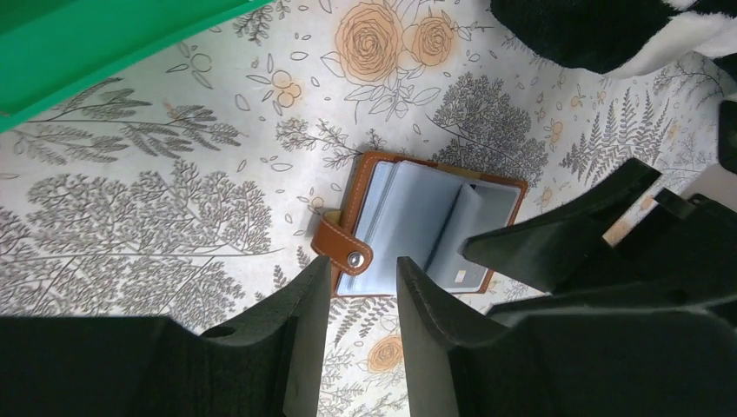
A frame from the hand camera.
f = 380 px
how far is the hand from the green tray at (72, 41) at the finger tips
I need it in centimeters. About 11.9 centimeters.
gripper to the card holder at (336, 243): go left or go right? Left.
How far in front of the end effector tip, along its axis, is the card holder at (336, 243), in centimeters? About 4.5 centimeters.
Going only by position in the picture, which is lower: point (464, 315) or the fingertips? Point (464, 315).
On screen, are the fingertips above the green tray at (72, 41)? No.
